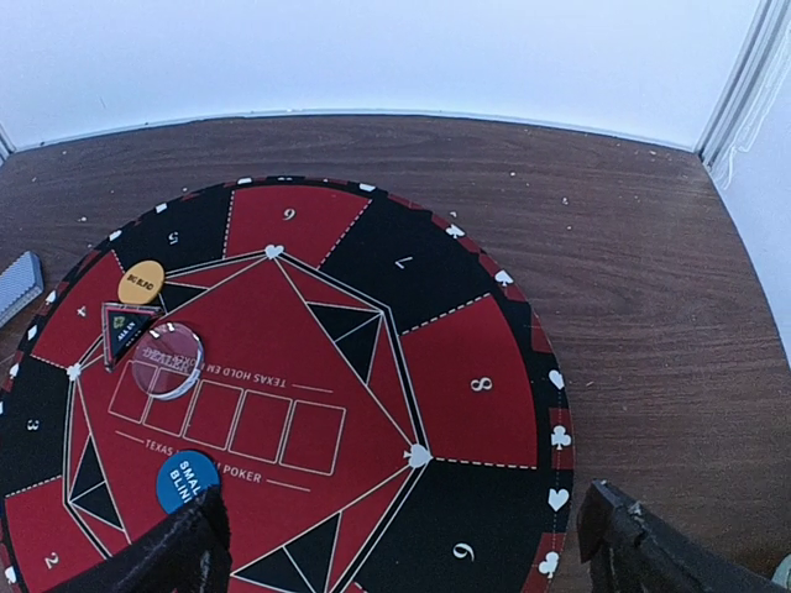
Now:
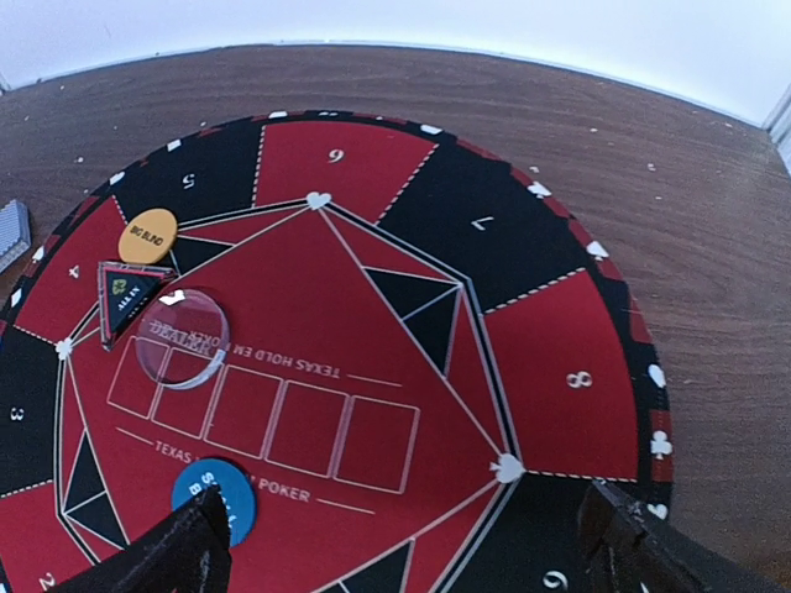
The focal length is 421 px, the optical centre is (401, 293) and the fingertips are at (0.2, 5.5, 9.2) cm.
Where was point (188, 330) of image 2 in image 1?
[172, 354]
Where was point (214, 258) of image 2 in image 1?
[193, 299]
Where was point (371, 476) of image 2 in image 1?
[308, 461]
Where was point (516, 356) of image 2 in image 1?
[426, 367]
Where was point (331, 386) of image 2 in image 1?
[279, 393]
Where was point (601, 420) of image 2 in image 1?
[501, 417]
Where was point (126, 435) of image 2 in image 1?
[123, 436]
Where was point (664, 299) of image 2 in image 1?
[567, 314]
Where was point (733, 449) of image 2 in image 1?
[640, 441]
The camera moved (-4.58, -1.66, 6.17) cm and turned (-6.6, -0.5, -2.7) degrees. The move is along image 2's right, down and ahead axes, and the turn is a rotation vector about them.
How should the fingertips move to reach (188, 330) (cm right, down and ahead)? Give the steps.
Match in image 1: (172, 354)
Lens distortion: too large to triangulate
Depth ~ 22.8 cm
Right of the camera ~ -12.7 cm
Down from the camera ~ 2.2 cm
From the fingertips = (right, down, depth) - fingertips = (-12.7, 2.2, 22.8) - (0.2, 5.5, 9.2) = (-12.9, -3.3, 13.6) cm
Would closing now pinch that exact spot? no
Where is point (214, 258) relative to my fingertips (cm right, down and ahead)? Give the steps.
Match in image 1: (193, 299)
Lens distortion: too large to triangulate
Depth ~ 25.4 cm
Right of the camera ~ -12.1 cm
Down from the camera ~ -2.2 cm
From the fingertips = (right, down, depth) - fingertips = (-12.1, -2.2, 25.4) - (0.2, 5.5, 9.2) = (-12.3, -7.7, 16.2) cm
Would closing now pinch that exact spot? no
